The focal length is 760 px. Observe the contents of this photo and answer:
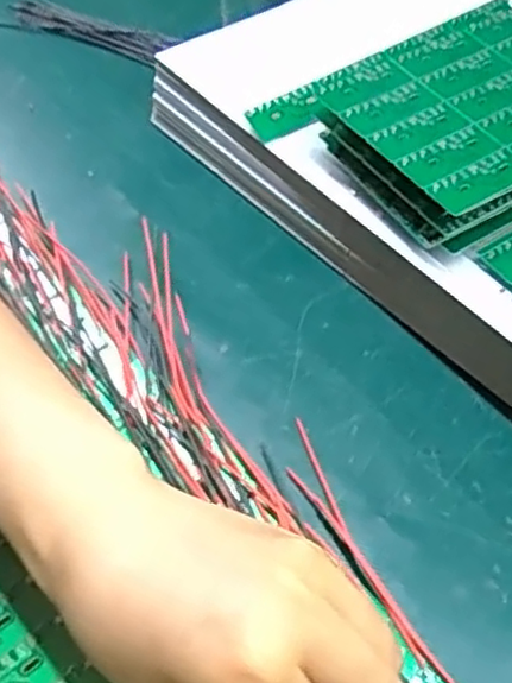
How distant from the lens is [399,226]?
342 millimetres

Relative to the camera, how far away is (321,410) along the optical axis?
1.097 feet

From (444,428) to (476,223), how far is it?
0.091 metres

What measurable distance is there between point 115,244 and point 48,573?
0.193 m

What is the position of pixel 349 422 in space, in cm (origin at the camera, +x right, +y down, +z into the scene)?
(4.2, 3.6, 33.0)

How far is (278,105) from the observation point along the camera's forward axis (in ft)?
1.285

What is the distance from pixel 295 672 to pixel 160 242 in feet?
0.754

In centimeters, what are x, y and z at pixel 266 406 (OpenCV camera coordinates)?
(0.6, 2.9, 33.6)

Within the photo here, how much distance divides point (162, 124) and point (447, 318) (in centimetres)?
21.3

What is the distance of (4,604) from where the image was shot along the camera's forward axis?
0.282 m

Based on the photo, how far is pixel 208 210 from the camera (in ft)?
1.359

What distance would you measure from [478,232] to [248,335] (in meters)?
0.115

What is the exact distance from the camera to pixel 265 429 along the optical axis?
0.329 m

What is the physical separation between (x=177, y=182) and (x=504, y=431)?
0.225m

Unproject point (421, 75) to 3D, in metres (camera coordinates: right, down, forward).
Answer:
(0.081, -0.128, 0.366)

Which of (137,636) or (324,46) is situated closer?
(137,636)

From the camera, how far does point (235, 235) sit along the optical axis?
1.322 ft

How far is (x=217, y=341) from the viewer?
0.356 metres

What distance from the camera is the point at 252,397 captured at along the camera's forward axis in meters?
0.338

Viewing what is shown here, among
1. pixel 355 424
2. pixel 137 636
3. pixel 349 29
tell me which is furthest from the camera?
pixel 349 29

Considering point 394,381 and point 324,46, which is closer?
point 394,381

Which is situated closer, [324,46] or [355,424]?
[355,424]

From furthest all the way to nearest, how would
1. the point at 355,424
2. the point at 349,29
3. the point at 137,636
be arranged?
the point at 349,29
the point at 355,424
the point at 137,636
